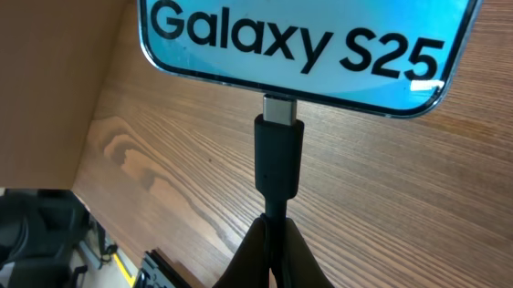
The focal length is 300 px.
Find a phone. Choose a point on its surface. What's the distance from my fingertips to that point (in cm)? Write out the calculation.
Where the fingertips would meet: pixel (273, 231), depth: about 9.5 cm
Phone: pixel (337, 33), depth: about 5.8 cm
Ahead = object depth - fingertip depth = 5.8 - 9.5 = -3.7 cm
Right of the fingertips: about 1.3 cm
Down from the fingertips: about -5.3 cm
Total distance = sqrt(ahead^2 + right^2 + down^2) = sqrt((-3.7)^2 + 1.3^2 + (-5.3)^2) = 6.6 cm
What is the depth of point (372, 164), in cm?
33.5
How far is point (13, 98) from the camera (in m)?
0.627
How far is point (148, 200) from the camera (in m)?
0.570
